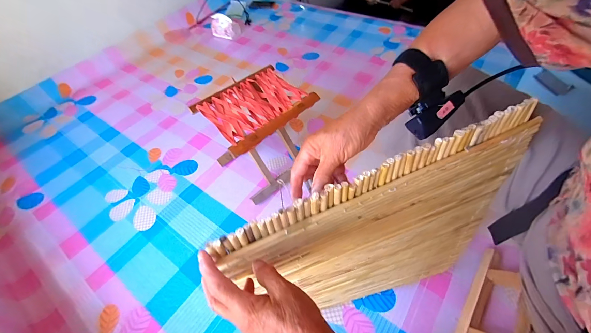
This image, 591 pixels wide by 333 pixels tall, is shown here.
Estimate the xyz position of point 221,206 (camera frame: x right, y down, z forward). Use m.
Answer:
(-0.229, 0.123, 0.805)

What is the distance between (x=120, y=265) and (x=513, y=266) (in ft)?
3.209

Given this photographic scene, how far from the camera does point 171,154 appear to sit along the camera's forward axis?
3.120 feet

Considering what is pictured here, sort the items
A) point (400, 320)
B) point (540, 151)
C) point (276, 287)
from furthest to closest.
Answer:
point (400, 320)
point (540, 151)
point (276, 287)

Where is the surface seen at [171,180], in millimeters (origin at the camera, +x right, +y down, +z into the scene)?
(-414, 47, 877)

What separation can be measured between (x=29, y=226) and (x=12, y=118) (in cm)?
55.5

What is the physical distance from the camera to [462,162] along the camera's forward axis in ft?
1.102

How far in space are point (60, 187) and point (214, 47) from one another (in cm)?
90.3

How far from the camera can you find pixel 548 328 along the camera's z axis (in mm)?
293

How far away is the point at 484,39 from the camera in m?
0.283

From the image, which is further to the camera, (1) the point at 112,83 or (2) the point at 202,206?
(1) the point at 112,83

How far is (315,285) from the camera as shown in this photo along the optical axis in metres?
0.466

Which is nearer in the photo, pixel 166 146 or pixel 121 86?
pixel 166 146

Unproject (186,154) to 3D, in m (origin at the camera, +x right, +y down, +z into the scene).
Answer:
(-0.394, -0.044, 0.944)

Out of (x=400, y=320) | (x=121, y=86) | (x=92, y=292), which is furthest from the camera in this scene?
(x=121, y=86)

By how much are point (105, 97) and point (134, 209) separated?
0.655 metres

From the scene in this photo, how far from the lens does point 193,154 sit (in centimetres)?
94.3

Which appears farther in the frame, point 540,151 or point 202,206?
point 202,206

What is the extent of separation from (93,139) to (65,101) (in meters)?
0.347

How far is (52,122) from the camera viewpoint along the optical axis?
42.56 inches

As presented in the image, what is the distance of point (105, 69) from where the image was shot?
1279mm

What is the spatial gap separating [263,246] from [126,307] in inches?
23.42

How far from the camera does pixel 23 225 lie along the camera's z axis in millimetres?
798
